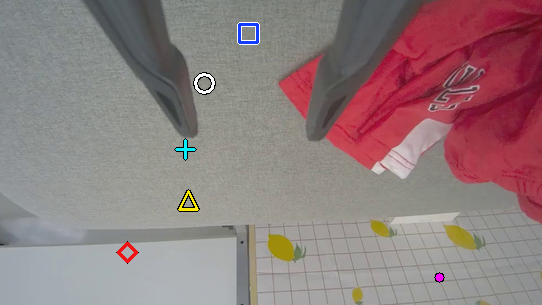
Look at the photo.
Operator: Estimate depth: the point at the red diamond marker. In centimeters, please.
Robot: 102.8
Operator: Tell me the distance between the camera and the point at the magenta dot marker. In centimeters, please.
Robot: 81.3
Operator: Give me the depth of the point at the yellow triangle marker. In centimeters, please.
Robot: 33.7
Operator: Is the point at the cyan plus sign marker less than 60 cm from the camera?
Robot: yep
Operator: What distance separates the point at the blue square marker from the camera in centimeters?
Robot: 18.5
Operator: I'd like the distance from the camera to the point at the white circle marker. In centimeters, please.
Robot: 20.9
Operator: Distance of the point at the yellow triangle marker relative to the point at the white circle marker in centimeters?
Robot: 17.6
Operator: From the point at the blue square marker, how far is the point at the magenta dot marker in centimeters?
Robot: 92.8
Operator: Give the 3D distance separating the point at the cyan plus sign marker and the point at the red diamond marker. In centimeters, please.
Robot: 97.6
